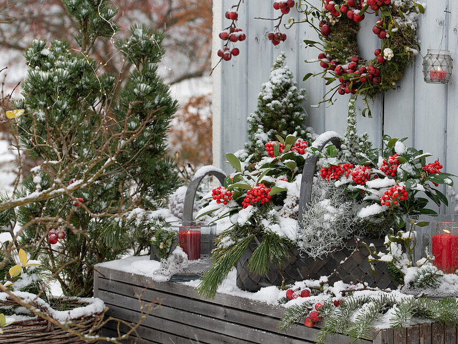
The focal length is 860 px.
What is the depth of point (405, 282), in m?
2.06
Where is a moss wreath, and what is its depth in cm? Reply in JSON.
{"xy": [347, 18], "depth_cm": 257.9}
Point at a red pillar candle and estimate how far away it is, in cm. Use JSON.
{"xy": [447, 252], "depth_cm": 205.4}
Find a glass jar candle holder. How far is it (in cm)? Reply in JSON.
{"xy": [453, 240], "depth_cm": 205.3}
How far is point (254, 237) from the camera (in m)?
2.24
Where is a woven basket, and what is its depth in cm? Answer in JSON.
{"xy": [319, 268], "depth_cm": 220.2}
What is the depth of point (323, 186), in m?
2.25
